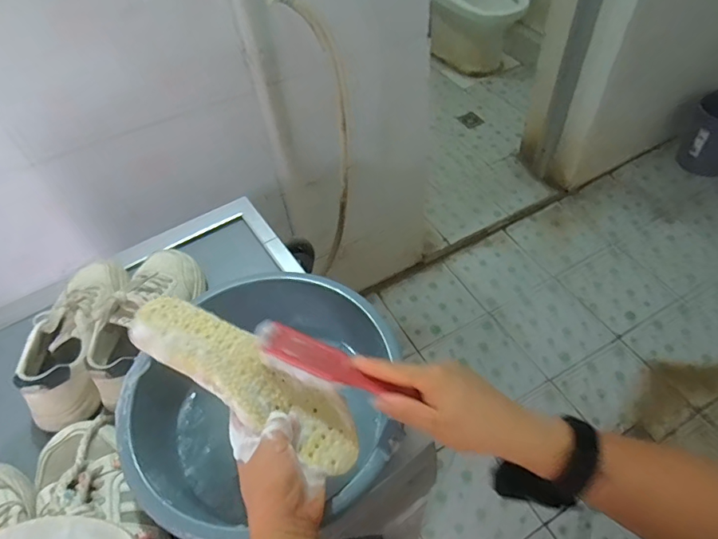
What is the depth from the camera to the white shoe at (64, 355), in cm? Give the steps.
Edges: (91, 262), (54, 432)
Actual span parallel to the image plane ≈ 23.1 cm
Span in pixels = √((91 − 54)² + (432 − 262)²) = 174 px
Focal length ≈ 460 px
Distance = focal length × actual span / span in pixels = 460 × 23.1 / 174 = 61.1 cm
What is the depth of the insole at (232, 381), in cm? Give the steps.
Edges: (139, 309), (358, 457)
Actual span parallel to the image plane ≈ 24.4 cm
Span in pixels = √((358 − 139)² + (457 − 309)²) = 264 px
Distance = focal length × actual span / span in pixels = 460 × 24.4 / 264 = 42.5 cm
